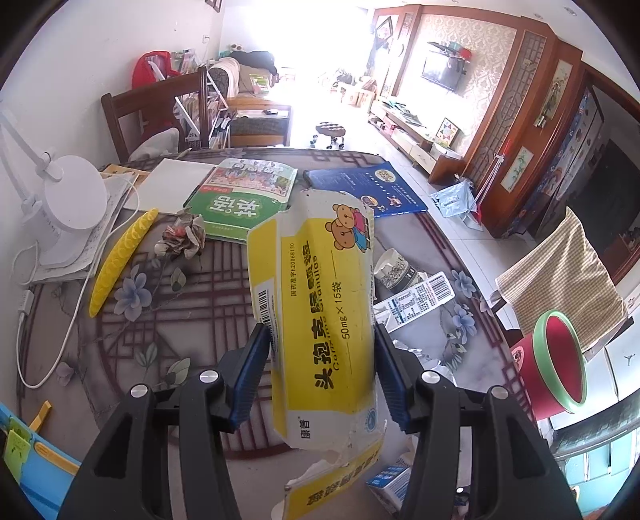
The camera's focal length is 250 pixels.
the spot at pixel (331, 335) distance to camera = 0.091 metres
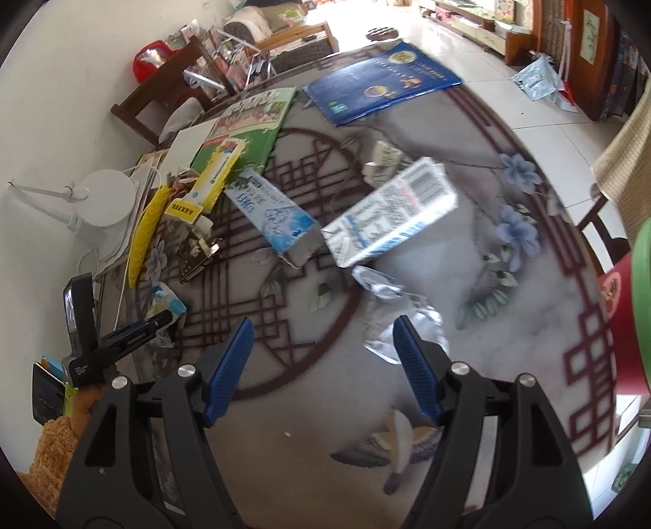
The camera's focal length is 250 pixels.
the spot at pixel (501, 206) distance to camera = 0.223 metres
